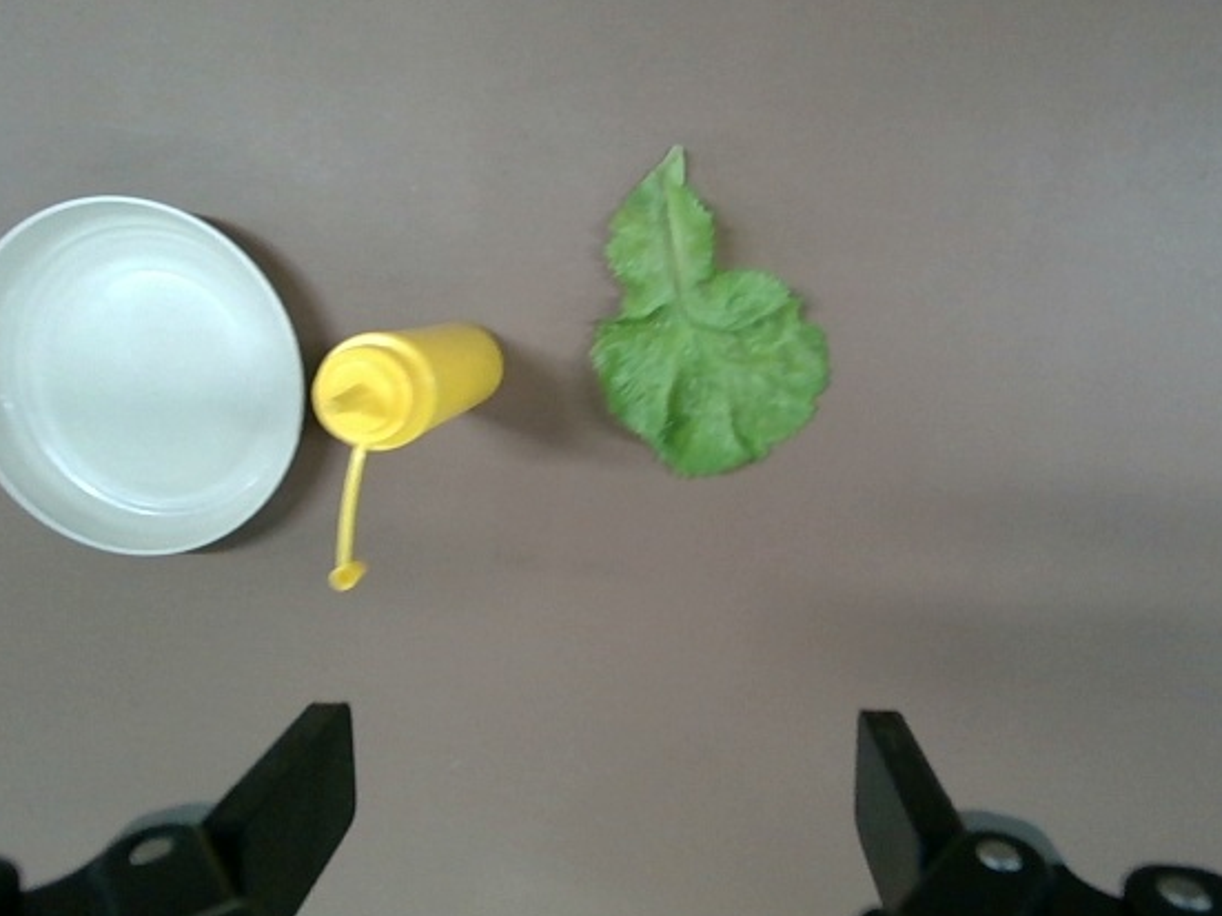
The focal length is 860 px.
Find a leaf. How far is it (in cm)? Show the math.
Pixel: (710, 362)
Endpoints: (611, 237), (775, 444)
Size in the image = sqrt((775 - 611)^2 + (444 - 237)^2) = 264 px
Physical size ≈ 14.2 cm
Distance = focal length * physical size / size in the image = 860 * 14.2 / 264 = 46.3 cm
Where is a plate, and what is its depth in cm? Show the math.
Pixel: (127, 369)
Endpoints: (128, 198), (128, 553)
Size in the image = 553 - 198 = 355 px
Physical size ≈ 19.8 cm
Distance = focal length * physical size / size in the image = 860 * 19.8 / 355 = 48.0 cm
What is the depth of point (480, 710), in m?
0.51
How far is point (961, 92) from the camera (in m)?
0.44
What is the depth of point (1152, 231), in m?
0.44
